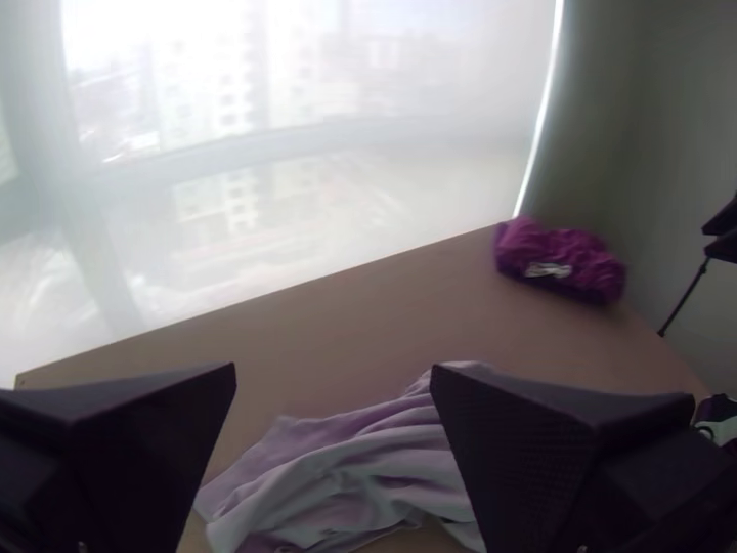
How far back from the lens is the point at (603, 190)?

approx. 150.5 centimetres

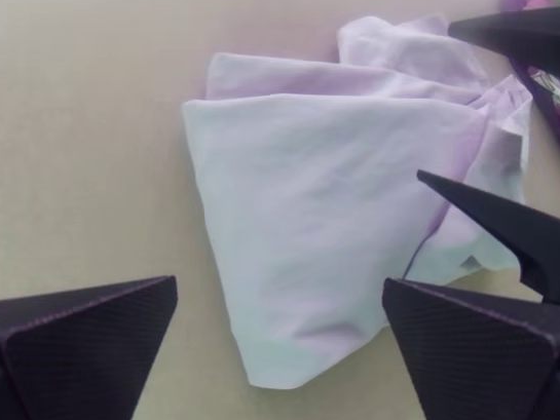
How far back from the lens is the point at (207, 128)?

approx. 18.1 centimetres

